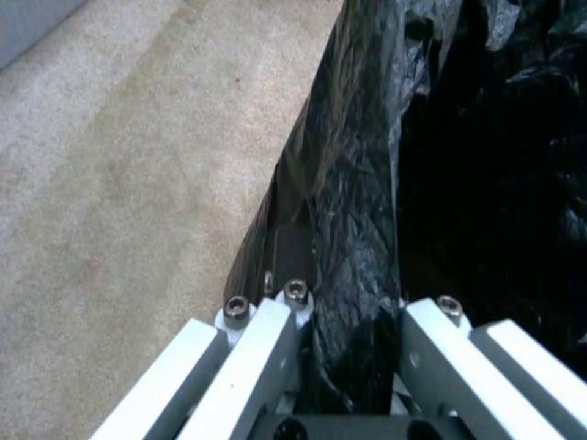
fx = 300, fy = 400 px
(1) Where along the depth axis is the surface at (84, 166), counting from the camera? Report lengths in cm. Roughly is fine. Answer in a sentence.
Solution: The surface at (84, 166) sits about 44 centimetres away.
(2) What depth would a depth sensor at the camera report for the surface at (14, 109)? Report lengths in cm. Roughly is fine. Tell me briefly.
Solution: 43 centimetres from the camera.
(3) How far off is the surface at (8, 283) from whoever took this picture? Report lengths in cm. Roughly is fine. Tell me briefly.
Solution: Maybe 35 centimetres.
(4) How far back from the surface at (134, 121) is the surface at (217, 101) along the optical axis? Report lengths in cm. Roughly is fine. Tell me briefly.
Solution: By about 9 centimetres.
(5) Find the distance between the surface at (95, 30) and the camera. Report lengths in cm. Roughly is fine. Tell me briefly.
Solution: Around 54 centimetres.
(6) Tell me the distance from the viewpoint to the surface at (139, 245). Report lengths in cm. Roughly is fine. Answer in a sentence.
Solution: Its depth is about 43 centimetres.
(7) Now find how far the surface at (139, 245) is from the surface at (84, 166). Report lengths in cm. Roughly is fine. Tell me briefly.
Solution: approx 12 centimetres
